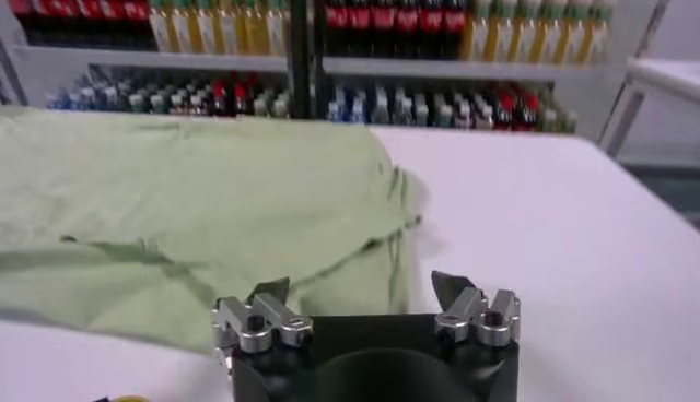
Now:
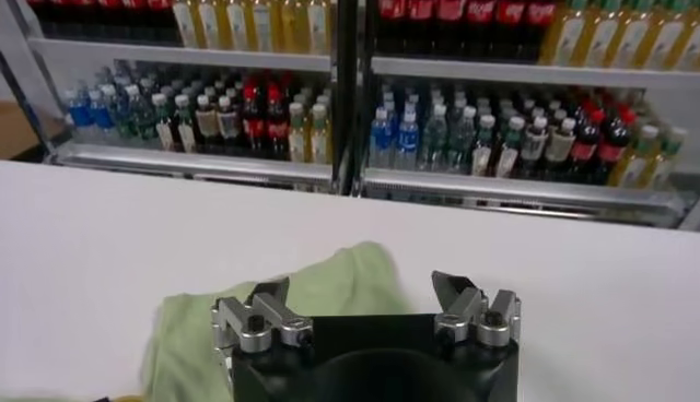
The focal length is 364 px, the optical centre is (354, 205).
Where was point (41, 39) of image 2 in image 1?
[24, 47]
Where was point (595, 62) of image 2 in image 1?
[501, 60]
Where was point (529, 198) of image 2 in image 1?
hidden
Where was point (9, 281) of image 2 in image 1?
[63, 157]
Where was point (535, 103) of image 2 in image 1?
[462, 96]
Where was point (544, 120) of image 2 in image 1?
[467, 108]
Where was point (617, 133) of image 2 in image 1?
[526, 117]
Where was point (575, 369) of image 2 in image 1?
[409, 180]
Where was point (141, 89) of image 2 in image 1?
[118, 91]
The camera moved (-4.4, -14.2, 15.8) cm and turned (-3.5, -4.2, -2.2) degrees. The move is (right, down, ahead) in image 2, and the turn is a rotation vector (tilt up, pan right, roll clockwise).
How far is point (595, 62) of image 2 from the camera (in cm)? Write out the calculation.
Same point in image 1: (501, 60)
Lens distortion: small
Corrected for the turn = (501, 60) rotated by (3.5, 4.2, 2.2) degrees = (544, 35)
Parallax in x = 544 − 595 = -51 px
Pixels from centre = 544 − 354 = 190 px
Depth = (focal length × move right − pixels from centre × move ahead) / parallax = (364 × (-4.4) − 190 × 15.8) / (-51) = (-1601.6 − 3002) / (-51) = -4603.6 / (-51) = 90.3 cm
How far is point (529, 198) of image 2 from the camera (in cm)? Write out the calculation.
Same point in image 1: hidden, so can't triangulate
Depth by eye ≈ 102.6 cm
